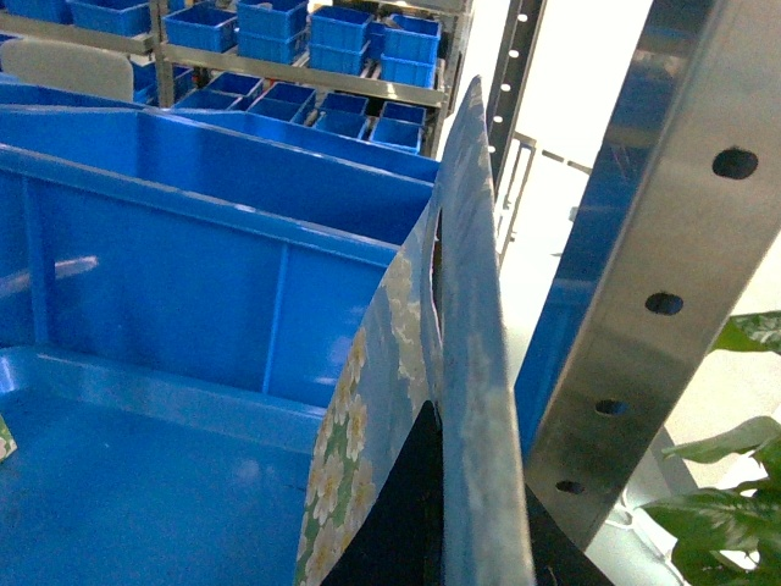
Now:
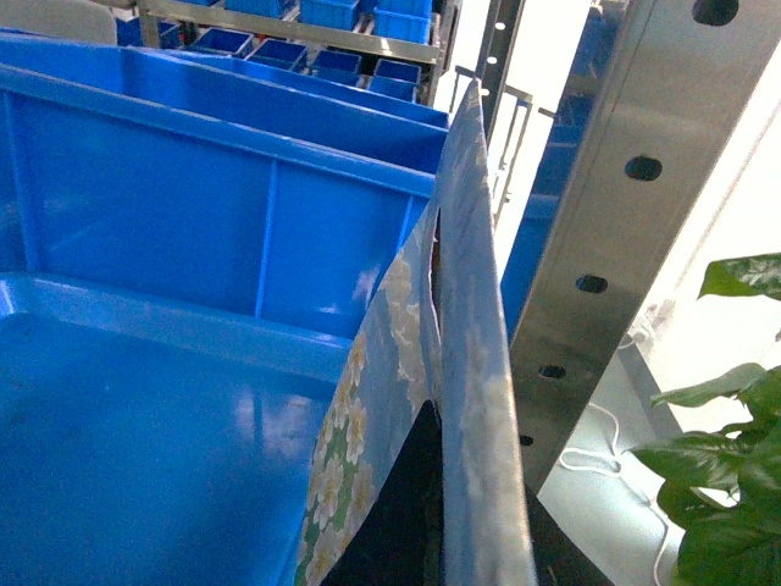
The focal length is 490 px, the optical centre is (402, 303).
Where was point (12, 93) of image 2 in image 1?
[32, 178]
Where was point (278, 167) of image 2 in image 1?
[289, 251]
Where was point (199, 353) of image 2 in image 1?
[203, 431]
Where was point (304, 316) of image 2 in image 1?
[311, 394]
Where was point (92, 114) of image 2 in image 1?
[105, 196]
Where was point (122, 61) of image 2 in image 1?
[138, 125]
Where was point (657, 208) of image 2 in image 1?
[681, 340]
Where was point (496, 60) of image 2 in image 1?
[502, 118]
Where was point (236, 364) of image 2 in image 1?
[240, 443]
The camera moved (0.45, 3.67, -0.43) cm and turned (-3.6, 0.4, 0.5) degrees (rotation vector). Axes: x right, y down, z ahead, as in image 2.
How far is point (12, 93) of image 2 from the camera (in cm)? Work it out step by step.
In image 1: (32, 178)
Lens distortion: small
Corrected for the turn = (32, 178) rotated by (3.6, -0.4, -0.5) degrees = (19, 147)
Parallax in y = 147 - 93 = 54 px
Pixels from centre = 147 - 303 = -156 px
Depth = (focal length · move down - pixels from centre · move ahead) / parallax = (490 · 3.67 - (-156) · (-0.43)) / 54 = (1798.3 - 67.08) / 54 = 1731.22 / 54 = 32.1 cm
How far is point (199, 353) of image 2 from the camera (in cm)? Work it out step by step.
In image 1: (203, 431)
Lens distortion: small
Corrected for the turn = (203, 431) rotated by (3.6, -0.4, -0.5) degrees = (203, 401)
Parallax in y = 401 - 353 = 48 px
Pixels from centre = 401 - 303 = 98 px
Depth = (focal length · move down - pixels from centre · move ahead) / parallax = (490 · 3.67 - 98 · (-0.43)) / 48 = (1798.3 - (-42.14)) / 48 = 1840.44 / 48 = 38.3 cm
